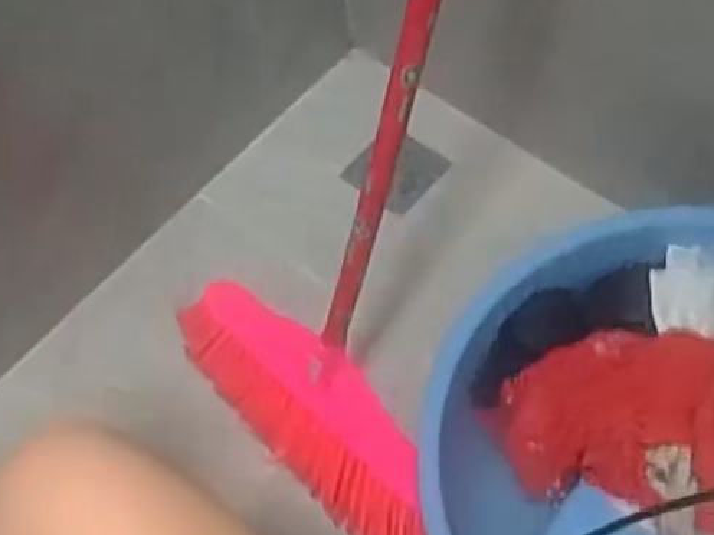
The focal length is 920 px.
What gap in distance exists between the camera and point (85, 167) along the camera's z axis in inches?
36.97

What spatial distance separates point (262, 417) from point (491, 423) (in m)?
0.229

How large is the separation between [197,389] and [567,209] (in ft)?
1.562

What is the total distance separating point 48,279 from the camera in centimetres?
97.1

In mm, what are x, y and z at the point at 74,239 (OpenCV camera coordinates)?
(-299, -30, 970)

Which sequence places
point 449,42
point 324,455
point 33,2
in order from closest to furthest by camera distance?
point 33,2 → point 324,455 → point 449,42

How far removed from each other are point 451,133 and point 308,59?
19.0 cm

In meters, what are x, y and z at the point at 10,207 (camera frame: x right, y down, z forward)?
(-0.337, -0.058, 0.890)

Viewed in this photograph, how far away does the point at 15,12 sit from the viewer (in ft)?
2.558

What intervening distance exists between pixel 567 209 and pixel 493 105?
152 mm

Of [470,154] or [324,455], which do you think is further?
[470,154]

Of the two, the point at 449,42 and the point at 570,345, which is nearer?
the point at 570,345

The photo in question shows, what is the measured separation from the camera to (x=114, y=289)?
39.51 inches

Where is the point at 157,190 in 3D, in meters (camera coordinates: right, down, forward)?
(-0.222, -0.086, 1.022)

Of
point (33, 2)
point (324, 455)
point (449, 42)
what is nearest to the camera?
point (33, 2)

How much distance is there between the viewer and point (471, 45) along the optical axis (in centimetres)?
101.0

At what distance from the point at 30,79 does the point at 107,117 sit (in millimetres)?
103

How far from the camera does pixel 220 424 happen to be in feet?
3.303

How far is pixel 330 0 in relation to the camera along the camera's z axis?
3.465 ft

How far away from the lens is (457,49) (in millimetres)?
1025

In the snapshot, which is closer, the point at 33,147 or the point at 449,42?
the point at 33,147

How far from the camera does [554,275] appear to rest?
867mm

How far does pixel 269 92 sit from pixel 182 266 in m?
0.227
